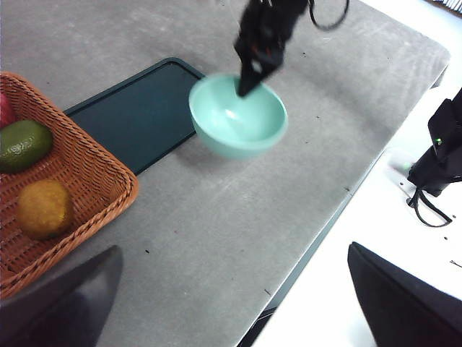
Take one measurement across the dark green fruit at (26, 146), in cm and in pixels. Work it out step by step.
Real size ≈ 6.3 cm
Endpoints: (26, 119), (26, 168)
Size in pixels = 168 − 119 = 49 px
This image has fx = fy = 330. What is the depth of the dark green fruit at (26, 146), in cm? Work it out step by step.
Depth = focal length × real size ÷ size in pixels = 330 × 6.3 ÷ 49 = 42.4 cm
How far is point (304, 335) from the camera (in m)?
0.391
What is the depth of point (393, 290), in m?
0.091
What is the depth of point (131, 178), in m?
0.396
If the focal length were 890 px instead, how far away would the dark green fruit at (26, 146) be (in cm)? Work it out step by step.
Depth = focal length × real size ÷ size in pixels = 890 × 6.3 ÷ 49 = 114.4 cm
